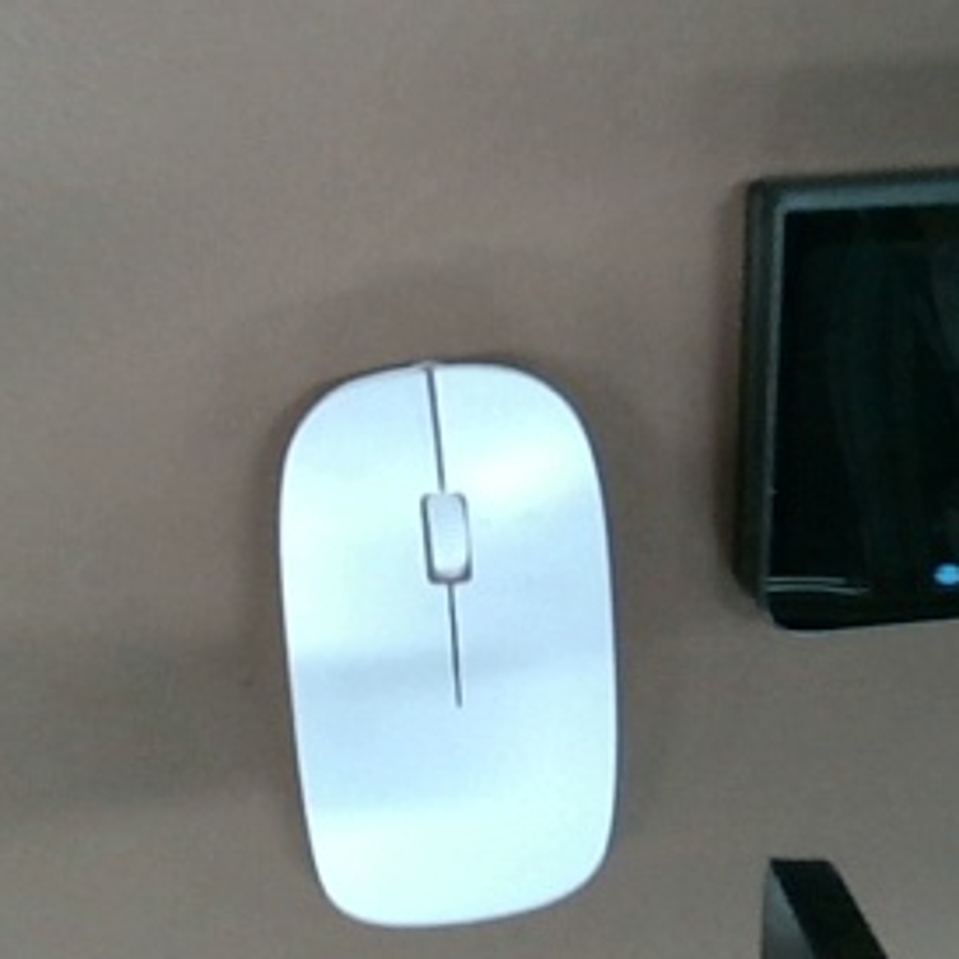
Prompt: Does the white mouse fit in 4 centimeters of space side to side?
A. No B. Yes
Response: A.

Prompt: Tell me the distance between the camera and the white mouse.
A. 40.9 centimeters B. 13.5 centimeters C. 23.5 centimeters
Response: C.

